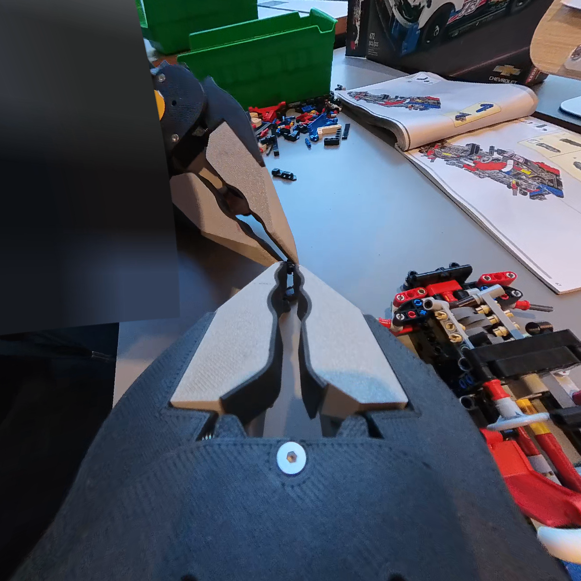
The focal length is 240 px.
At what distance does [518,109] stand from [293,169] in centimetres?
31.3

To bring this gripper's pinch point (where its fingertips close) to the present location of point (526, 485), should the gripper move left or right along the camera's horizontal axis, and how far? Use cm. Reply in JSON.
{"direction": "right", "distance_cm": 10.7}

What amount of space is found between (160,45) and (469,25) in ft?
2.17

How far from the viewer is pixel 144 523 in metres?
0.04

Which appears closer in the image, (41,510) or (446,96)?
(41,510)

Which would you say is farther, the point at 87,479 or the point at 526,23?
the point at 526,23

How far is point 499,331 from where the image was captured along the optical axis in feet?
0.48

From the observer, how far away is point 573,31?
28.0cm

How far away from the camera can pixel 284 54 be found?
43.0cm

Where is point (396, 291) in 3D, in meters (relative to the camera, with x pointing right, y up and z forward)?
(0.092, -0.001, 0.210)

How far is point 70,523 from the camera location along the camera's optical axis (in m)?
0.04

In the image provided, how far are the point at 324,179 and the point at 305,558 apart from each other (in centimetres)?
34.6

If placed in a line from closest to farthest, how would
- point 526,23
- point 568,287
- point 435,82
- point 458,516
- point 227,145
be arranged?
point 458,516 < point 227,145 < point 568,287 < point 526,23 < point 435,82

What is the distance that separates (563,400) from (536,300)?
82 millimetres

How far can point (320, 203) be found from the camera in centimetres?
29.6

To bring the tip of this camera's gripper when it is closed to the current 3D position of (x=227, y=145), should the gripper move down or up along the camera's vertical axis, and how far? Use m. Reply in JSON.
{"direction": "up", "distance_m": 0.080}

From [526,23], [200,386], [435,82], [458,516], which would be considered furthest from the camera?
[435,82]

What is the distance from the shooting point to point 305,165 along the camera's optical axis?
0.35 metres

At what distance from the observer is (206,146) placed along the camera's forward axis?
0.578 feet

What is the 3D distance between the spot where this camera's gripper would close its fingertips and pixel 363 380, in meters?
0.09

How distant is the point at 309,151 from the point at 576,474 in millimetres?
411

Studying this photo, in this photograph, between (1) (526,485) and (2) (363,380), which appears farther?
(1) (526,485)

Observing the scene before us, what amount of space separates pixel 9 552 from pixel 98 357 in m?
0.12

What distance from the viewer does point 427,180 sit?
29.4 centimetres

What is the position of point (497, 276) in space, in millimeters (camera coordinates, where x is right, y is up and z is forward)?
(150, 10, 177)

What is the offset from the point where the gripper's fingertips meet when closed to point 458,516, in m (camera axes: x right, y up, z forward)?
(0.030, -0.053, -0.110)

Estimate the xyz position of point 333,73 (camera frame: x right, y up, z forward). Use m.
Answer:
(0.101, 0.505, 0.568)
